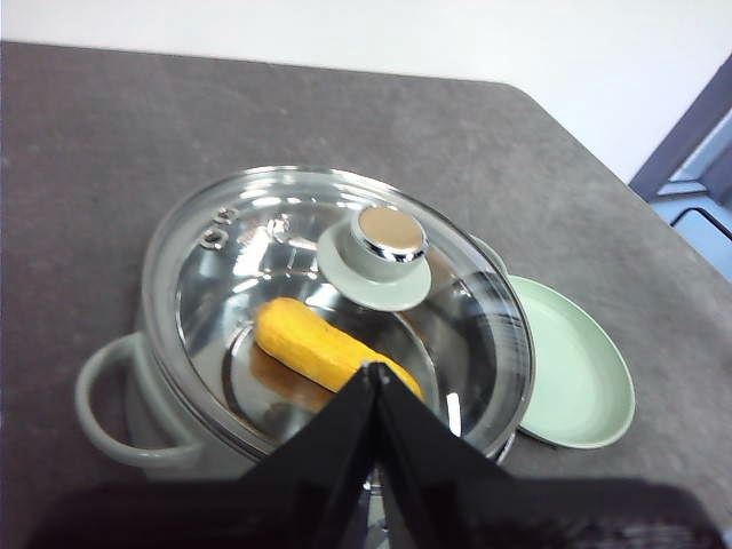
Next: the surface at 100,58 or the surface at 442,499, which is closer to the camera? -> surface at 442,499
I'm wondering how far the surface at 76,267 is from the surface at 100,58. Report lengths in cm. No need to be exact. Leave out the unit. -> 36
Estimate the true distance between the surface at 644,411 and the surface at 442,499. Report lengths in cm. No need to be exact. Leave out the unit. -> 56
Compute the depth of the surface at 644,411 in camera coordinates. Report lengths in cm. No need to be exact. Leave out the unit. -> 54
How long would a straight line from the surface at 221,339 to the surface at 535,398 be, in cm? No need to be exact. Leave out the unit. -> 30
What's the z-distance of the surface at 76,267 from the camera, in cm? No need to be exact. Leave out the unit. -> 43
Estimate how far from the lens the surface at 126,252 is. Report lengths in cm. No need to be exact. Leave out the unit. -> 46
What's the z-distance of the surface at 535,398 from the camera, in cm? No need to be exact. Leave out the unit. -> 50
